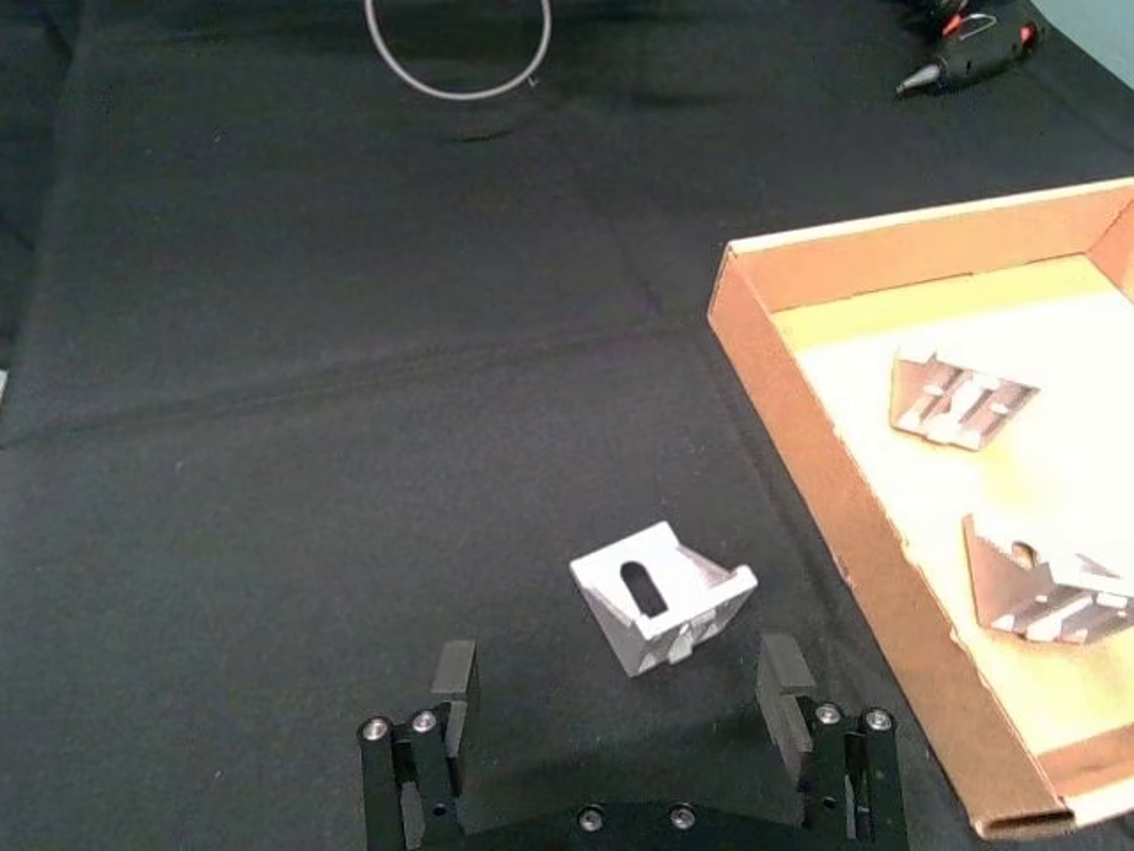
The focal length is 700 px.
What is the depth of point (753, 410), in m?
0.27
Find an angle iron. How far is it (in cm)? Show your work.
Location: (660, 594)
Edges: (600, 623), (719, 563)
Size in the image = √((719 − 600)² + (623 − 563)²) = 133 px
Physical size ≈ 3.9 cm
Depth = focal length × physical size / size in the image = 700 × 3.9 / 133 = 20.5 cm
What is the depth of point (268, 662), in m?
0.20
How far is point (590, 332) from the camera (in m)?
0.28
